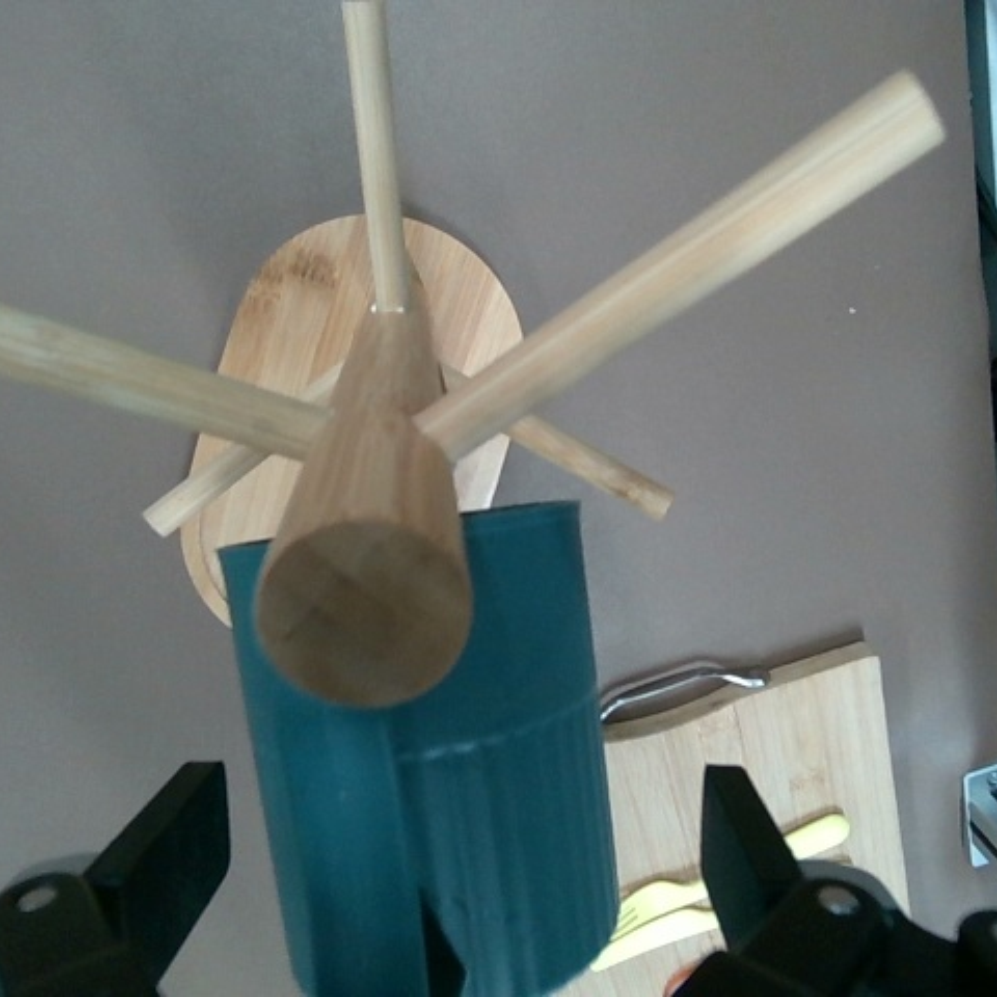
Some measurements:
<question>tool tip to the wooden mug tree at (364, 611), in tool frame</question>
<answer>Shift 0.006 meters left, 0.058 meters up and 0.074 meters back.</answer>
